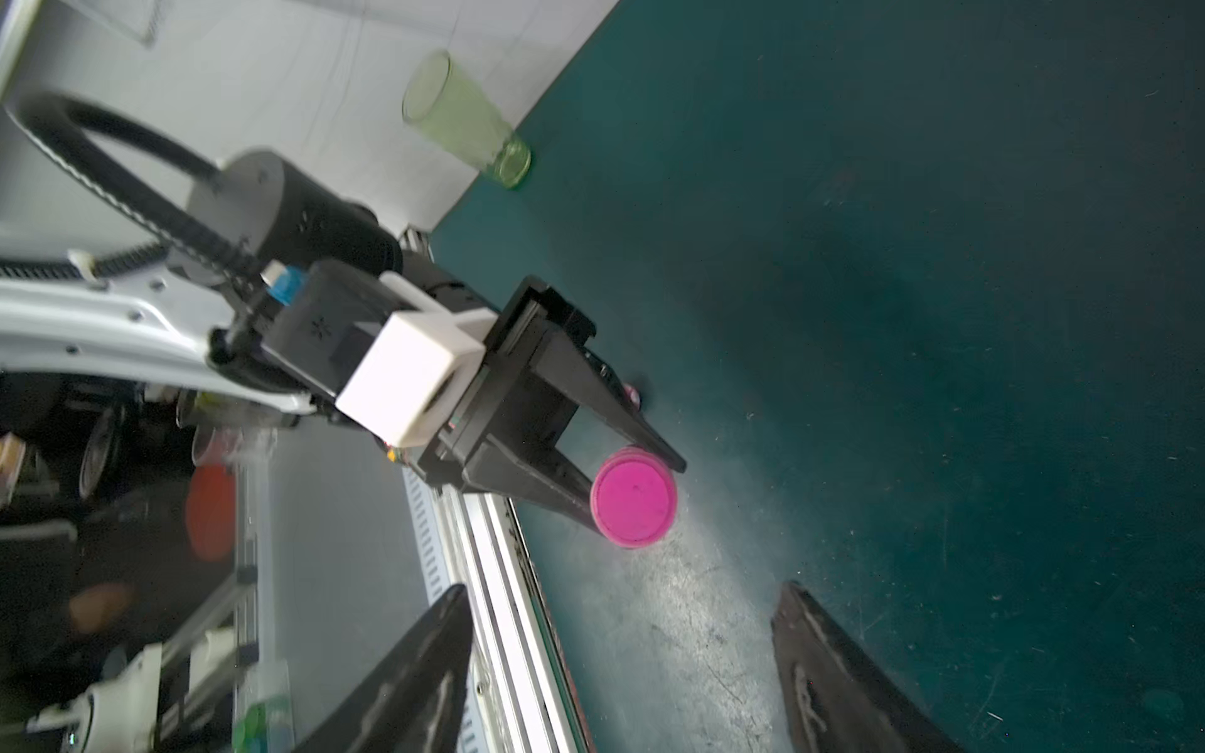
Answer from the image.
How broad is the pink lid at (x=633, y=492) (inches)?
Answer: 1.2
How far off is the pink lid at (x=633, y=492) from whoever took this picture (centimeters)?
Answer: 15.6
